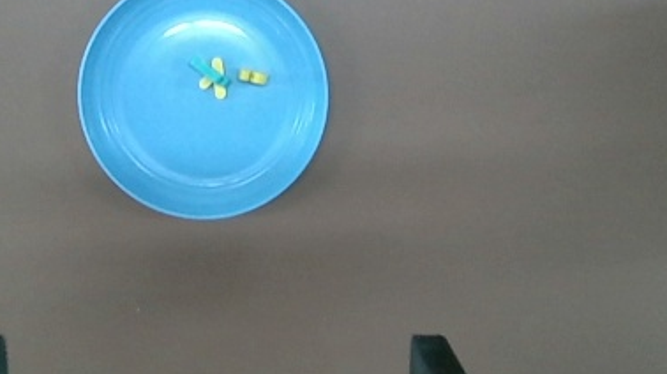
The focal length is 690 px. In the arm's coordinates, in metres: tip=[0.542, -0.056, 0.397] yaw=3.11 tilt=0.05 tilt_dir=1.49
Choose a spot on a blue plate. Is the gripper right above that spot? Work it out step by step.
Blue plate: pixel (143, 156)
Where the gripper would land: (243, 100)
Offset right in the image ≈ -0.083 m
Offset up in the image ≈ -0.045 m
Image right, in the arm's axes = (cos(yaw), sin(yaw)) = (cos(3.11), sin(3.11)) = (-1.000, 0.032)
Image up, in the arm's axes = (-sin(yaw), cos(yaw)) = (-0.032, -1.000)
Move = offset right × image right + offset up × image up = -0.083 × (-1.000, 0.032) + (-0.045) × (-0.032, -1.000) = (0.084, 0.042) m
New position = tip + move = (0.542, -0.056) + (0.084, 0.042) = (0.626, -0.014) m
Distance to move = √(0.084² + 0.042²) = 0.094 m
Lined up (within 0.02 m)? 0.094 ≥ 0.02, so no
